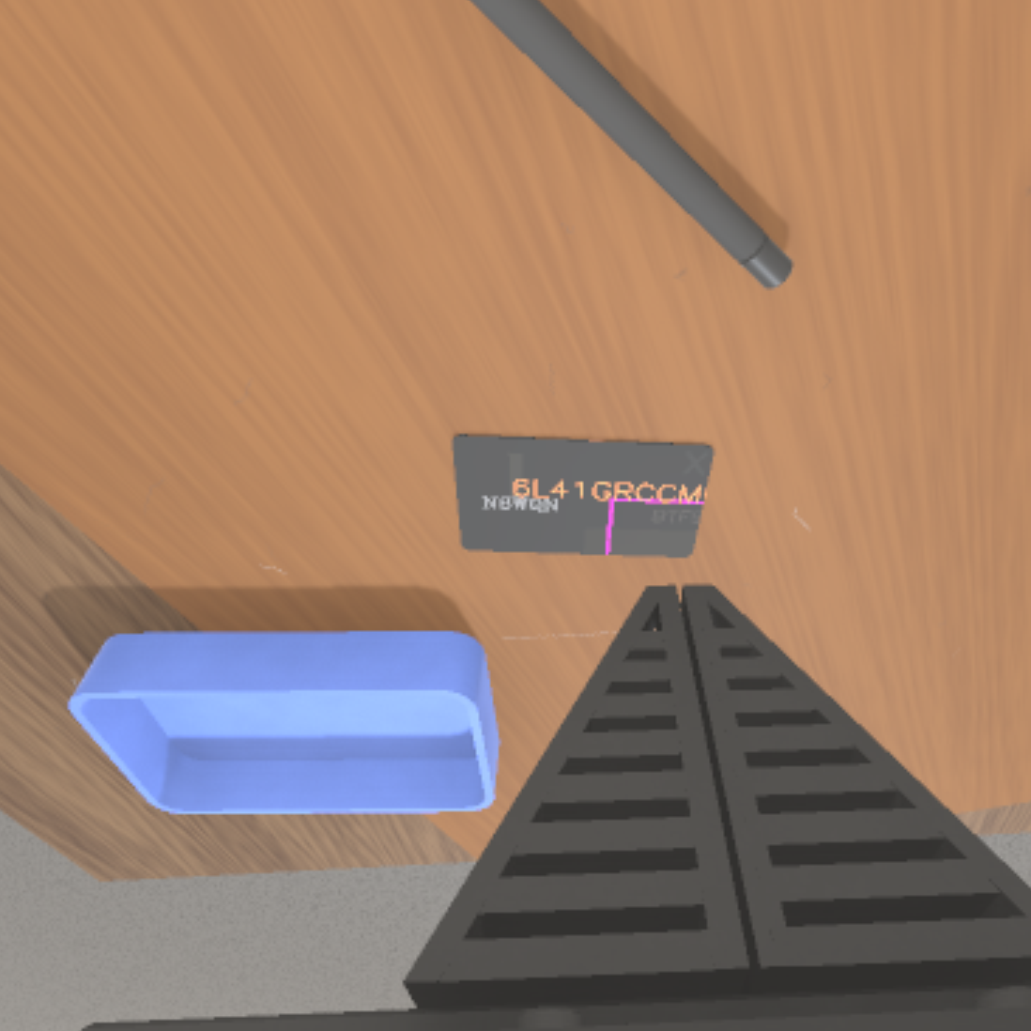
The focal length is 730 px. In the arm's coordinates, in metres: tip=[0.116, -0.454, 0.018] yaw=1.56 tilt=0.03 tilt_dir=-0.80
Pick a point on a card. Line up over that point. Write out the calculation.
Card: pixel (578, 494)
Going straight down, the gripper lands at: (637, 257)
Offset right in the picture ≈ -0.019 m
Offset up in the picture ≈ -0.086 m
Picture right, in the arm's axes = (cos(yaw), sin(yaw)) = (cos(1.56), sin(1.56)) = (0.011, 1.000)
Picture up, in the arm's axes = (-sin(yaw), cos(yaw)) = (-1.000, 0.011)
Move = offset right × picture right + offset up × picture up = -0.019 × (0.011, 1.000) + (-0.086) × (-1.000, 0.011) = (0.086, -0.020) m
Target = tip + move = (0.116, -0.454) + (0.086, -0.020) = (0.202, -0.474) m
Length of the move = √(0.086² + (-0.020)²) = 0.088 m
Lined up to begin with (within 0.02 m)? 0.088 ≥ 0.02, so no
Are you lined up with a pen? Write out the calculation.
Pen: pixel (584, 80)
Going straight down, the gripper lands at: (637, 257)
Offset right in the picture ≈ -0.013 m
Offset up in the picture ≈ 0.046 m
Picture right, in the arm's axes = (cos(yaw), sin(yaw)) = (cos(1.56), sin(1.56)) = (0.011, 1.000)
Picture up, in the arm's axes = (-sin(yaw), cos(yaw)) = (-1.000, 0.011)
Move = offset right × picture right + offset up × picture up = -0.013 × (0.011, 1.000) + 0.046 × (-1.000, 0.011) = (-0.046, -0.012) m
Target = tip + move = (0.116, -0.454) + (-0.046, -0.012) = (0.070, -0.466) m
Length of the move = √((-0.046)² + (-0.012)²) = 0.048 m
Lined up (within 0.02 m)? 0.048 ≥ 0.02, so no
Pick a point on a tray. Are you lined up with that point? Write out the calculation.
Tray: pixel (297, 733)
Going straight down, the gripper lands at: (637, 257)
Offset right in the picture ≈ -0.157 m
Offset up in the picture ≈ -0.237 m
Picture right, in the arm's axes = (cos(yaw), sin(yaw)) = (cos(1.56), sin(1.56)) = (0.011, 1.000)
Picture up, in the arm's axes = (-sin(yaw), cos(yaw)) = (-1.000, 0.011)
Move = offset right × picture right + offset up × picture up = -0.157 × (0.011, 1.000) + (-0.237) × (-1.000, 0.011) = (0.235, -0.160) m
Target = tip + move = (0.116, -0.454) + (0.235, -0.160) = (0.351, -0.614) m
Length of the move = √(0.235² + (-0.160)²) = 0.284 m
Lined up (within 0.02 m)? 0.284 ≥ 0.02, so no
